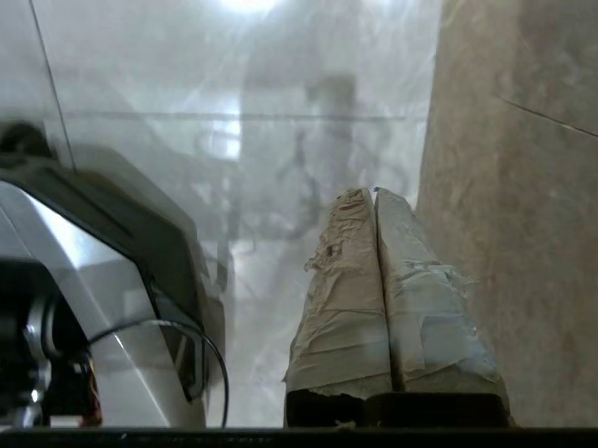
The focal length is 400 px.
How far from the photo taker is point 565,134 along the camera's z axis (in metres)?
0.30

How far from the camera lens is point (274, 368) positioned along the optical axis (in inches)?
31.76

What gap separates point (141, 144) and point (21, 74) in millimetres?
160

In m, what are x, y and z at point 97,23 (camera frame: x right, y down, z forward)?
(-0.250, -0.251, 0.522)

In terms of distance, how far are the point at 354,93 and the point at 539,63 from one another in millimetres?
292

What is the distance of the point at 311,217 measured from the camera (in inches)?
26.08

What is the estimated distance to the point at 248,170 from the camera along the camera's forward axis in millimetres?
620

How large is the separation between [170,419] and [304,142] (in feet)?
1.43

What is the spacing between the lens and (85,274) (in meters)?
0.48

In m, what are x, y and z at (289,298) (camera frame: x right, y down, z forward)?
(-0.015, 0.139, 0.749)

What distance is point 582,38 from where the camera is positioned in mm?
273

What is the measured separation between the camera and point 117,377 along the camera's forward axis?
1.740ft

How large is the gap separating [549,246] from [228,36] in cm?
46.1

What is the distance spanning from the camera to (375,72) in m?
0.57

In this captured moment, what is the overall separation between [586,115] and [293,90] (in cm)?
38.6

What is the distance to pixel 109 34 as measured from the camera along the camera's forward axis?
52.8cm

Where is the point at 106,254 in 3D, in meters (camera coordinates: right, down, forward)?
(-0.221, 0.035, 0.484)

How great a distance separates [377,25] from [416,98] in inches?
4.66
